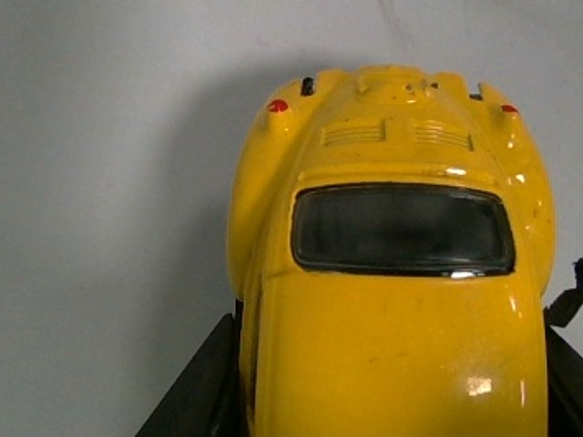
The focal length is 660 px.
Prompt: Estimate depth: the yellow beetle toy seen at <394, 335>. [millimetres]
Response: 76mm

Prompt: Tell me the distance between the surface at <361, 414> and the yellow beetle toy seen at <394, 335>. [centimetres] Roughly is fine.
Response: 1cm

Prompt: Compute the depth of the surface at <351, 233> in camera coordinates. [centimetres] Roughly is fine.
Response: 8cm

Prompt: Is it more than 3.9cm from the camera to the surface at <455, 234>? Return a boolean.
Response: true

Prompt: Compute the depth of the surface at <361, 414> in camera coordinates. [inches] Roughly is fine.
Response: 3in

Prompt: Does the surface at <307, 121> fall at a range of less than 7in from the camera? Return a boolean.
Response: true

